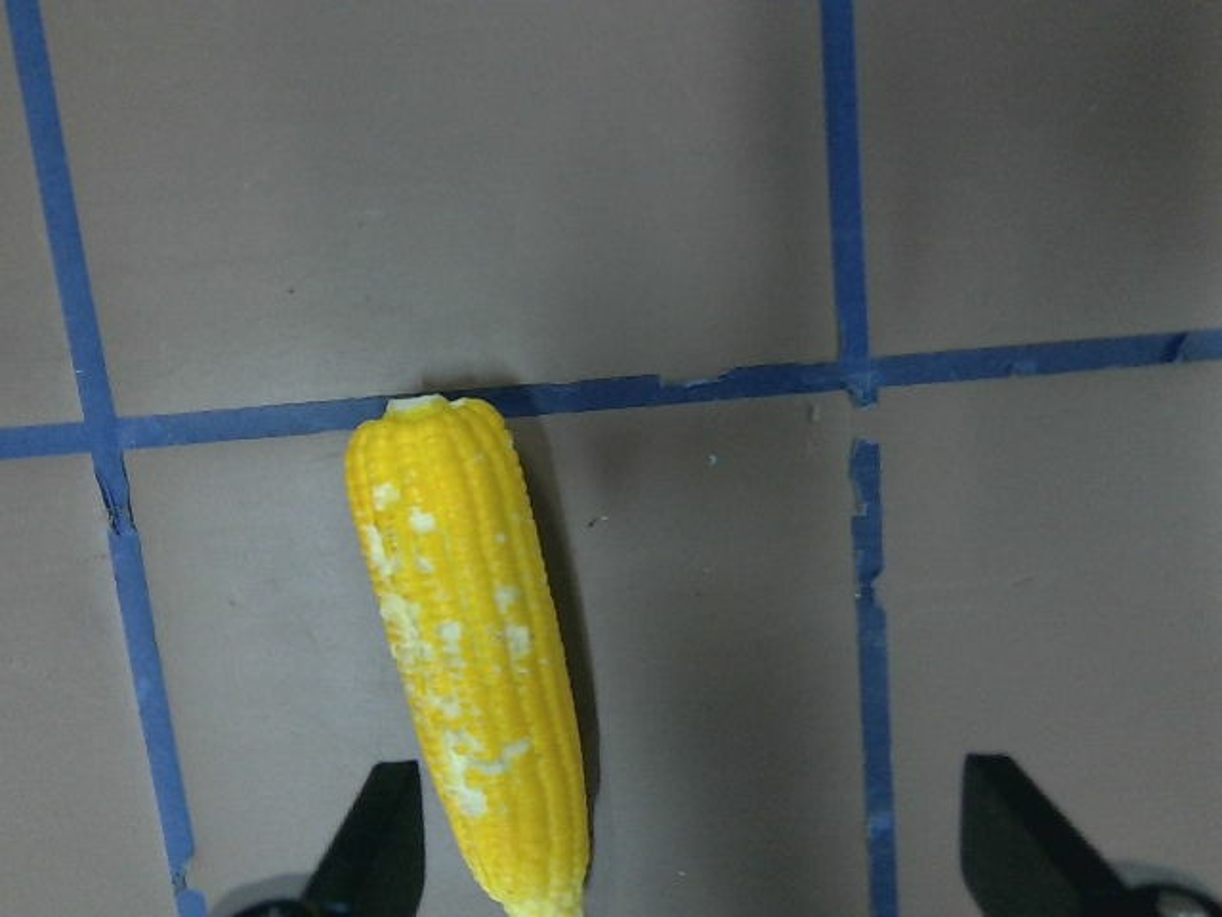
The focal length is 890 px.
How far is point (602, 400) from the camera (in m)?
0.282
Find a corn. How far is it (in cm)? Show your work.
Position in the image: (468, 650)
Opposite edges: (402, 679), (562, 641)
Size in the image = sqrt((562 - 402)^2 + (679 - 641)^2) = 164 px
Physical size ≈ 4.7 cm
Depth = focal length * physical size / size in the image = 890 * 4.7 / 164 = 25.5 cm
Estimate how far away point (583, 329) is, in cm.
27.8
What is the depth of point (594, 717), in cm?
30.1
